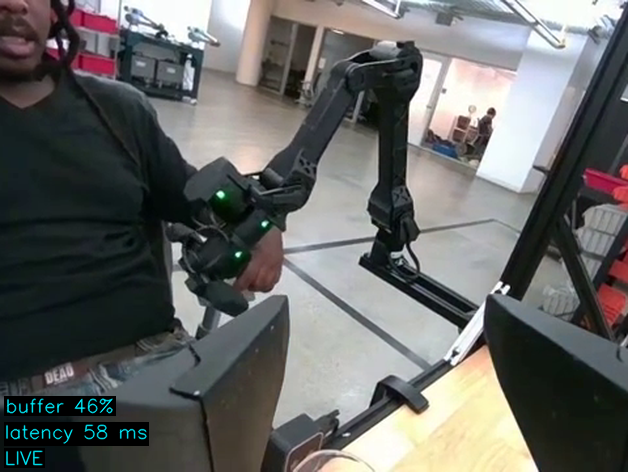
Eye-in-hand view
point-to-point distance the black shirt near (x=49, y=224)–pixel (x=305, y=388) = 1.33 meters.
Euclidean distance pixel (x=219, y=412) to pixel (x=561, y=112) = 5.76 meters.
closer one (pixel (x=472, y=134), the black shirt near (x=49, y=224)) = The black shirt near (x=49, y=224).
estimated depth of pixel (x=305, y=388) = 1.73 meters.
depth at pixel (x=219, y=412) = 0.06 meters.
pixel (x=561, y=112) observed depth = 4.78 meters.
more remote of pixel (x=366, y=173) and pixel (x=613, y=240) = Pixel (x=366, y=173).
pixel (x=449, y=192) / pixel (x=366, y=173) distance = 1.03 meters.
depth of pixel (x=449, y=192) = 5.07 meters.
